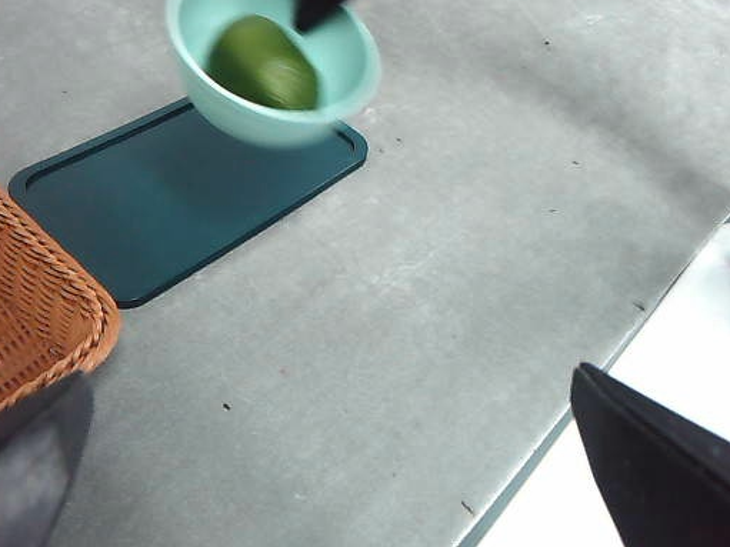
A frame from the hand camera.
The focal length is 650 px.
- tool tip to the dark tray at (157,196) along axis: 15.4 inches
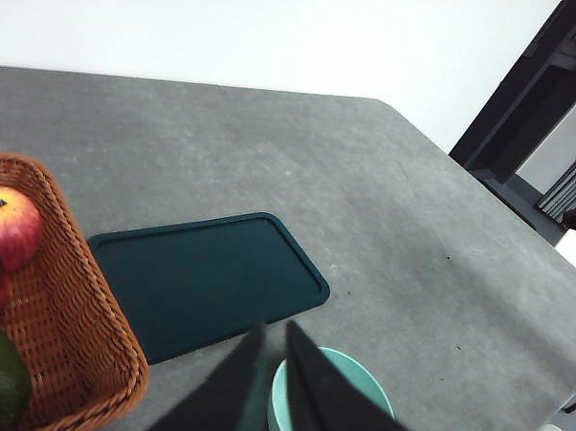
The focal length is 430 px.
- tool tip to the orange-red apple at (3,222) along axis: 9.3 inches
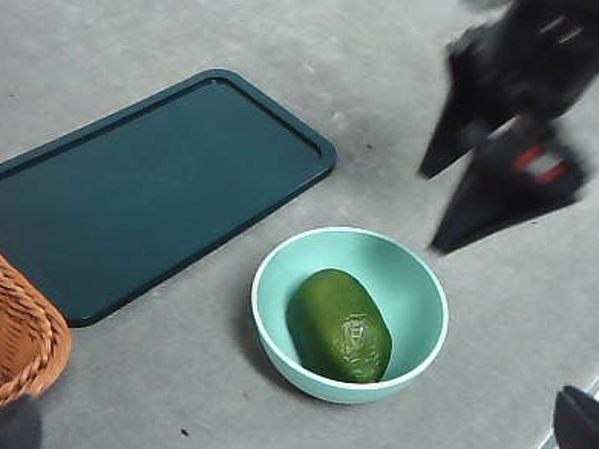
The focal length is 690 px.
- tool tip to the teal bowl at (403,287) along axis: 12.4 inches
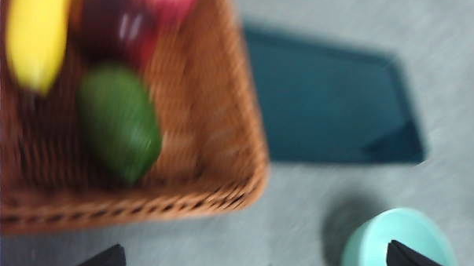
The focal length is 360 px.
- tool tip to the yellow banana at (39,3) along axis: 6.7 inches
